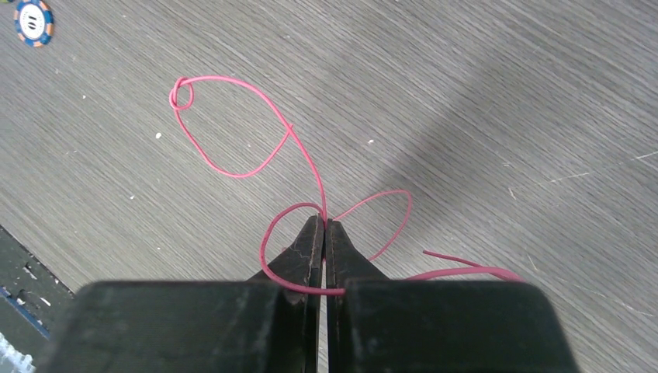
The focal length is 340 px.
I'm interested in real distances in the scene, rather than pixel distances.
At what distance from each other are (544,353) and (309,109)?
0.222 metres

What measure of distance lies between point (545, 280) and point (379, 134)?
14.4 cm

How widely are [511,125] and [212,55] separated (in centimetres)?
21.4

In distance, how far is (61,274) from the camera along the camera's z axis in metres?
0.325

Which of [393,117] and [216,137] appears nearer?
[393,117]

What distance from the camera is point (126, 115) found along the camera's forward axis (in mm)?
278

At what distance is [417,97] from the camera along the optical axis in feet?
0.716

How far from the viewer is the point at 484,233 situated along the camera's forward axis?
0.220m

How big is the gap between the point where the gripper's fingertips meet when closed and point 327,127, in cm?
10.5

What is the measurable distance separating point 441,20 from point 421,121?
0.063 meters

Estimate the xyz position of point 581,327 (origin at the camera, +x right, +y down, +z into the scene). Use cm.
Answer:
(16.2, 9.0, 21.4)

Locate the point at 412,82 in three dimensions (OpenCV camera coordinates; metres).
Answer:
(0.053, -0.068, 0.217)

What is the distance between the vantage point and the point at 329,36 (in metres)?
0.226

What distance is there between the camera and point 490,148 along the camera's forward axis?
212 mm

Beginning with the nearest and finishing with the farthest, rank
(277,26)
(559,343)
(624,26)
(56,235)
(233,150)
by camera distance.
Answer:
(559,343), (624,26), (277,26), (233,150), (56,235)

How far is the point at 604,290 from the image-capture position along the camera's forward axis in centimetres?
20.7

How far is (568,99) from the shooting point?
0.197 meters

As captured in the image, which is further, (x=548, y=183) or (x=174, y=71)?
(x=174, y=71)

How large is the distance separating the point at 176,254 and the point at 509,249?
25.9cm

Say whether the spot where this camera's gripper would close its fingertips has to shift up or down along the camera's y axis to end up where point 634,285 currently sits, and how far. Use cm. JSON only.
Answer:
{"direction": "down", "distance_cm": 4.3}

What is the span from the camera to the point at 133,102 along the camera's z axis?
27.4cm

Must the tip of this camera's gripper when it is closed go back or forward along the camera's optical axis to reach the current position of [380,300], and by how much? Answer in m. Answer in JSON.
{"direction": "back", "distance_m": 0.116}

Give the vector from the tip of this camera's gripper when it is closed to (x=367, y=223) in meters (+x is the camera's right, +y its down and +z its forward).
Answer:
(0.029, 0.009, 0.090)

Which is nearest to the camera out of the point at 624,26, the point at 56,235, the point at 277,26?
the point at 624,26

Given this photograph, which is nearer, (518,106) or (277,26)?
(518,106)

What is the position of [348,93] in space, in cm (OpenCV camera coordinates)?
(1.2, -6.4, 22.9)

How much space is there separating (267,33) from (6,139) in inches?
11.13
